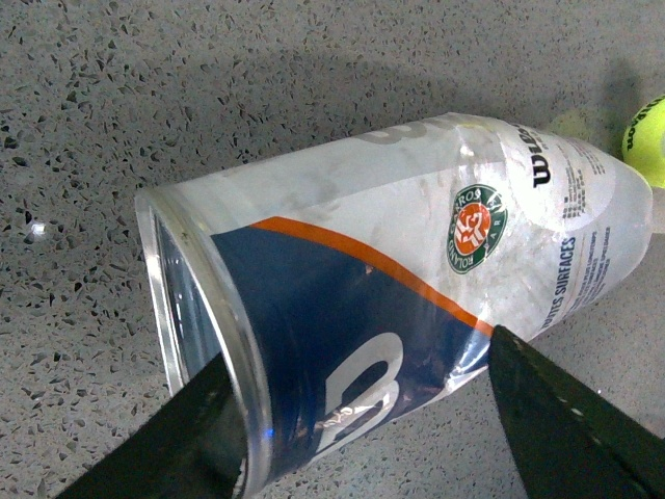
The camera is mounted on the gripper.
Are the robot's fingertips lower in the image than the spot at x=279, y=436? no
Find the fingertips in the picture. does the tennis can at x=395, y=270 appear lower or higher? higher
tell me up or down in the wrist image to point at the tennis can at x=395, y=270 up
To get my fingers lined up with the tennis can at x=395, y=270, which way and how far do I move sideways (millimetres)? right 6
